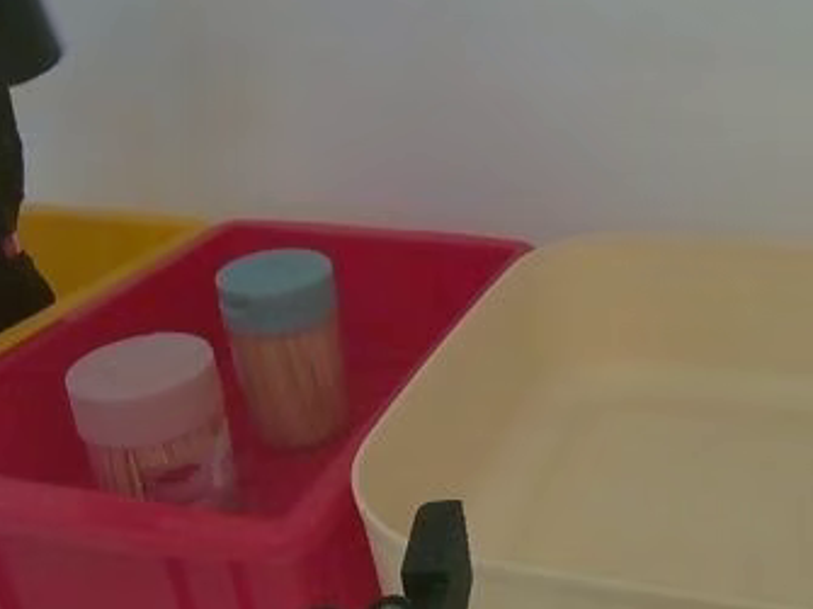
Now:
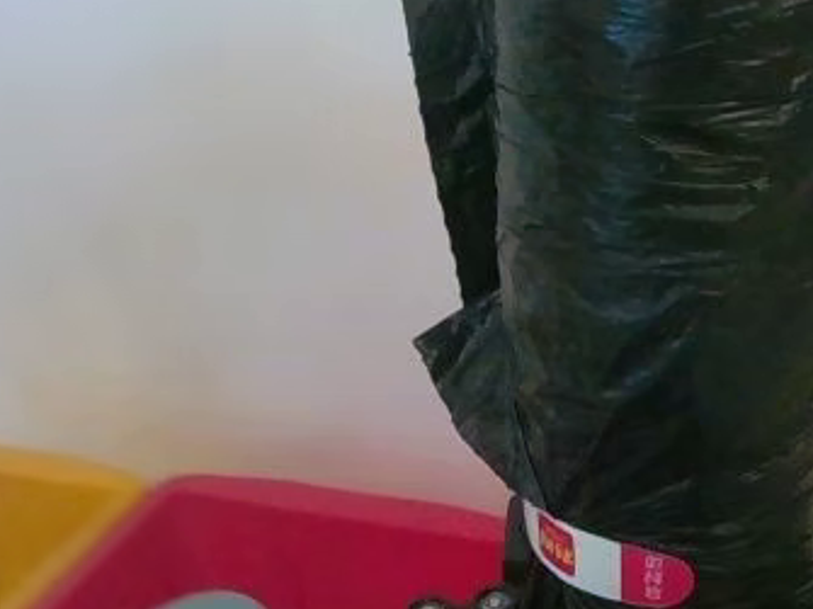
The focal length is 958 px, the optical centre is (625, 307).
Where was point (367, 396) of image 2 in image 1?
[373, 187]
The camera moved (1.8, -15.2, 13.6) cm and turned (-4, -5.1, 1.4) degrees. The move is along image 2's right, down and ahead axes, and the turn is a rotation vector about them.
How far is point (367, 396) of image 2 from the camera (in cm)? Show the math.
In image 1: (373, 187)
Lens distortion: small
Corrected for the turn = (373, 187) rotated by (4, 5.1, -1.4) degrees = (456, 126)
Disparity in y = 126 - 396 = -270 px
Pixels from centre = 126 - 307 = -181 px
Depth = (focal length * move down - pixels from centre * move ahead) / disparity = (958 * (-15.2) - (-181) * 13.6) / (-270) = (-14561.6 - (-2461.6)) / (-270) = -12100 / (-270) = 44.8 cm
